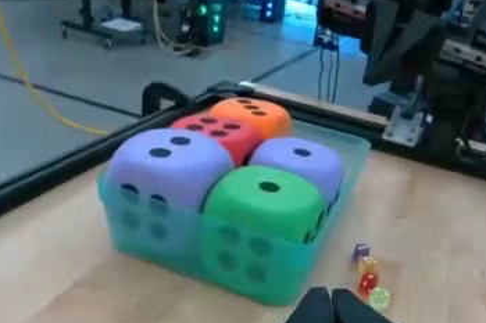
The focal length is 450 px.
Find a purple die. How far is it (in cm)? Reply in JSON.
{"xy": [295, 154], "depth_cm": 40.3}
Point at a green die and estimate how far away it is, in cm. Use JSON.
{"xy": [264, 201], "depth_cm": 33.3}
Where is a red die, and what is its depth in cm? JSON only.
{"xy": [236, 133], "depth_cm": 41.8}
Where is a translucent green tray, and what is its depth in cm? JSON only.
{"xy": [171, 236], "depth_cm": 34.7}
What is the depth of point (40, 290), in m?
0.329
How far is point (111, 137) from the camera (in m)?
0.534
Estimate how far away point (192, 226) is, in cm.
33.5
